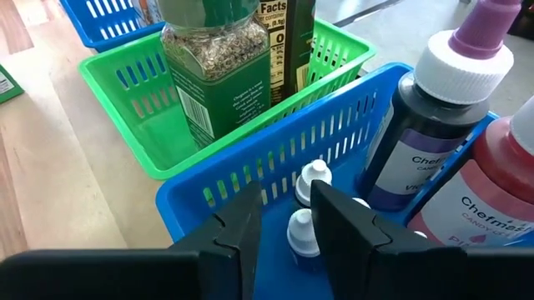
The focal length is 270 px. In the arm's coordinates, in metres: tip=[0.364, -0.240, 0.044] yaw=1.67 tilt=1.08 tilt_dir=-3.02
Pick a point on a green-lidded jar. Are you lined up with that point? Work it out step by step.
Green-lidded jar: pixel (214, 34)
Going straight down, the gripper lands at: (289, 244)
Error right in the picture ≈ -0.030 m
Error up in the picture ≈ 0.053 m
Picture right, in the arm's axes = (cos(yaw), sin(yaw)) = (cos(1.67), sin(1.67)) = (-0.099, 0.995)
Picture up, in the arm's axes = (-sin(yaw), cos(yaw)) = (-0.995, -0.099)
Move = error right · picture right + error up · picture up = -0.030 · (-0.099, 0.995) + 0.053 · (-0.995, -0.099) = (-0.050, -0.035) m
Goal = tip + move = (0.364, -0.240) + (-0.050, -0.035) = (0.314, -0.275) m
Distance to move = √((-0.050)² + (-0.035)²) = 0.061 m
Lined up (within 0.02 m)? 0.061 ≥ 0.02, so no
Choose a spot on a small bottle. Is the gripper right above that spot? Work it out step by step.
Small bottle: pixel (438, 107)
Going straight down, the gripper lands at: (289, 244)
Error right in the picture ≈ 0.056 m
Error up in the picture ≈ 0.022 m
Picture right, in the arm's axes = (cos(yaw), sin(yaw)) = (cos(1.67), sin(1.67)) = (-0.099, 0.995)
Picture up, in the arm's axes = (-sin(yaw), cos(yaw)) = (-0.995, -0.099)
Move = error right · picture right + error up · picture up = 0.056 · (-0.099, 0.995) + 0.022 · (-0.995, -0.099) = (-0.027, 0.054) m
Goal = tip + move = (0.364, -0.240) + (-0.027, 0.054) = (0.337, -0.186) m
Distance to move = √((-0.027)² + 0.054²) = 0.060 m
Lined up (within 0.02 m)? 0.060 ≥ 0.02, so no
